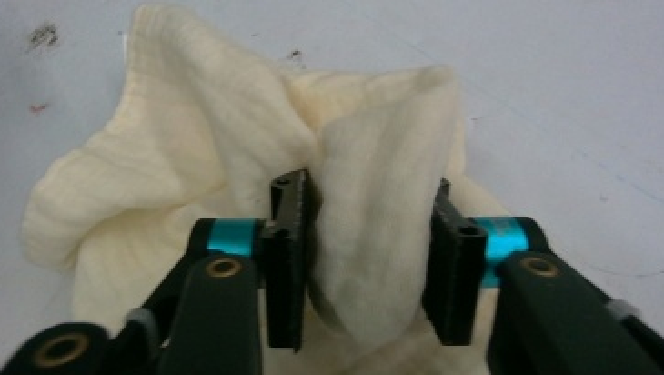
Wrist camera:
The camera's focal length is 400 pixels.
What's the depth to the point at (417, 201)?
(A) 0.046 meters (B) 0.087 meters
B
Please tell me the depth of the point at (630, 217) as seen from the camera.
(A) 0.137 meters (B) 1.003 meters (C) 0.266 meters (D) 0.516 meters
A
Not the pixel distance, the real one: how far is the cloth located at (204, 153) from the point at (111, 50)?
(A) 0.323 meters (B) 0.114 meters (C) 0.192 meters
B
